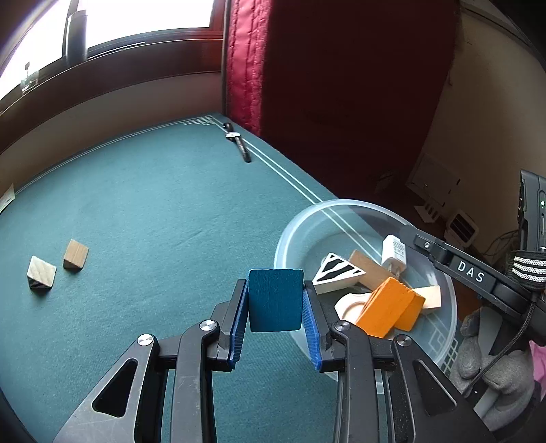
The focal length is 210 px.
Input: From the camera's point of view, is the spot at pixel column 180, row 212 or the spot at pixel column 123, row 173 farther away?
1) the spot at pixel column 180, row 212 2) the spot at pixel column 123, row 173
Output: 2
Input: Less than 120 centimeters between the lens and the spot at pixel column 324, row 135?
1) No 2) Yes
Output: 2
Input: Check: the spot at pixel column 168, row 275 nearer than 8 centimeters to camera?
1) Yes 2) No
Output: 2
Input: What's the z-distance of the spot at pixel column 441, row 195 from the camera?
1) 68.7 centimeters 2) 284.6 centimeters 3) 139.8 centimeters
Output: 3
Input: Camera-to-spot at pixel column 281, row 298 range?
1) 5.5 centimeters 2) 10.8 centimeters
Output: 2
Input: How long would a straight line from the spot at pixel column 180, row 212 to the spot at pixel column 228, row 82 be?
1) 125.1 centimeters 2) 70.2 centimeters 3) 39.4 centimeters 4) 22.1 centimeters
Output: 3
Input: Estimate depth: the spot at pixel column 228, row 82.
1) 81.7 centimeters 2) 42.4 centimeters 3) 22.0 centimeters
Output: 2
